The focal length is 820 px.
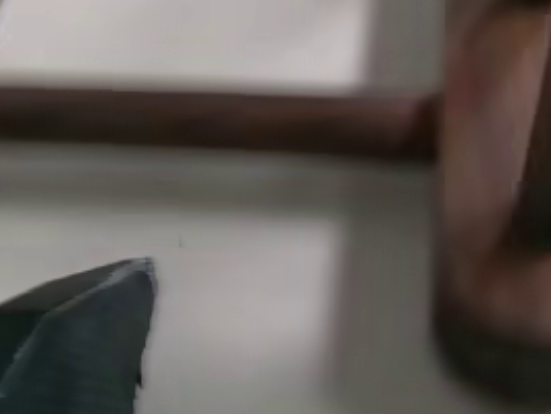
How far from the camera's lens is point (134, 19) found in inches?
5.74

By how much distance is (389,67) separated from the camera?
130mm

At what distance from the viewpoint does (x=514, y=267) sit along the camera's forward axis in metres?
0.087

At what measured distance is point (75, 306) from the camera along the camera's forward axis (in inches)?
3.18

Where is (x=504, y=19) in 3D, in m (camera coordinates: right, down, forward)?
(0.031, -0.026, 0.109)

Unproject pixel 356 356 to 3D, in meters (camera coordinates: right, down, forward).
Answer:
(0.010, 0.018, 0.100)

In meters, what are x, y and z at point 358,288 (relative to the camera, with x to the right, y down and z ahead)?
(0.011, 0.011, 0.106)

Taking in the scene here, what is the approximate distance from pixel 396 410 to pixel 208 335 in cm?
2.5

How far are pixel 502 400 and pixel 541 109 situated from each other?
36 mm

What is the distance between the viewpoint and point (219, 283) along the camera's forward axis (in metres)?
0.108

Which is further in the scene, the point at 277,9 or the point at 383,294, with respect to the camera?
the point at 277,9

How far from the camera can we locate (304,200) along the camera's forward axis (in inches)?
4.50

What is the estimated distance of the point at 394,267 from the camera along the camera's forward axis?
10.7 centimetres

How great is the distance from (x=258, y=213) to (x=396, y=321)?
25 millimetres

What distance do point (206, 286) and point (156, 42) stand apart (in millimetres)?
51

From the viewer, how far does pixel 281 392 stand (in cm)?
9.9

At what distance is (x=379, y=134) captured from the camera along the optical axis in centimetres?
10.9

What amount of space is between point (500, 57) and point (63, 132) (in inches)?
2.39

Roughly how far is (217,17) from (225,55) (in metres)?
0.010
